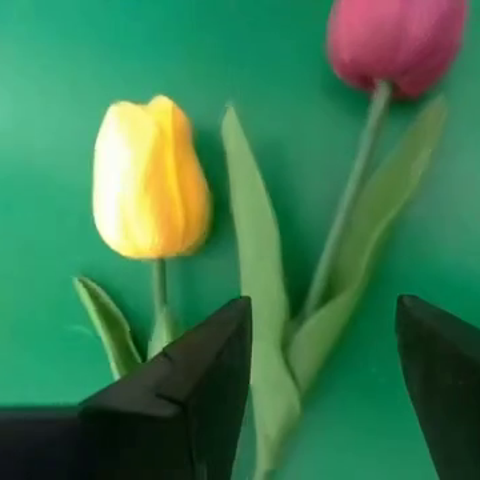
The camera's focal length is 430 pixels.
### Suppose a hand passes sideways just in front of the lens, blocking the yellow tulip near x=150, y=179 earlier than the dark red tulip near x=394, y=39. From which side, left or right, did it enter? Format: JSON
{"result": "left"}

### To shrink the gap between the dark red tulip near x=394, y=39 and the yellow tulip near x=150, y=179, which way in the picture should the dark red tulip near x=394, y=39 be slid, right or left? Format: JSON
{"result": "left"}

